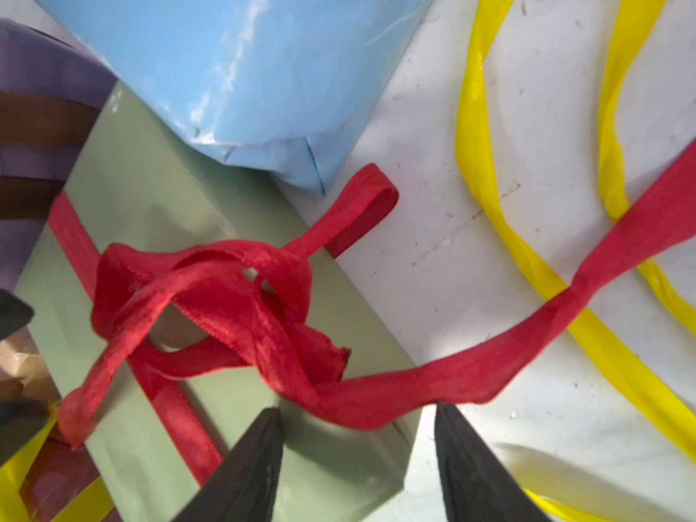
1. Is the spot at (559, 432) out past 5 centimetres from the camera? True or false?
true
2. Is the spot at (78, 500) out past 12 centimetres from the camera? True or false?
true
3. Is the spot at (510, 456) out past 7 centimetres from the camera? True or false?
true
